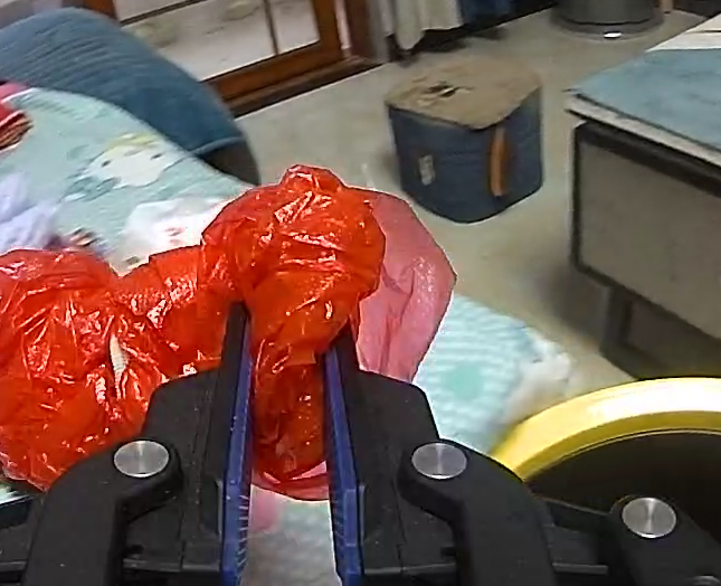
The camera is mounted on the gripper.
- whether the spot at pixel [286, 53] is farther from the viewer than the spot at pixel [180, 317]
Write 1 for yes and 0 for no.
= 1
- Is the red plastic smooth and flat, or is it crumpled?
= The red plastic is crumpled.
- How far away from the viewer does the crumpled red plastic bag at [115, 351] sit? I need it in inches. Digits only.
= 4.9
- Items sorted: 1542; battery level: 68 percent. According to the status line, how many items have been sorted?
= According to the status line, 1542 items have been sorted.
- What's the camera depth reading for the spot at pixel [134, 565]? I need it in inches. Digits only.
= 2.6
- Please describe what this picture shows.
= A black gripper with blue-lined jaws holds crumpled red plastic above a light, patterned cloth in a room with a dark blue stool-like object and a desk-like piece of furniture.
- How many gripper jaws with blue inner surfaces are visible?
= Two jaws
